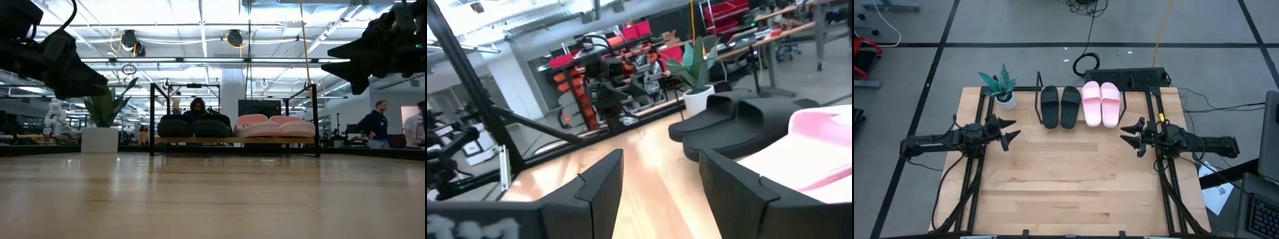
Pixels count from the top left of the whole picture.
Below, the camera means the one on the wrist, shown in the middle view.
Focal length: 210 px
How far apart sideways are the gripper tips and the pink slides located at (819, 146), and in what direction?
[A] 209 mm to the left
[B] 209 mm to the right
[B] 209 mm to the right
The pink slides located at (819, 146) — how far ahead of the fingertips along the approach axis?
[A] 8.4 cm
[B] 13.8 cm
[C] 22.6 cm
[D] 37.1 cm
[B] 13.8 cm
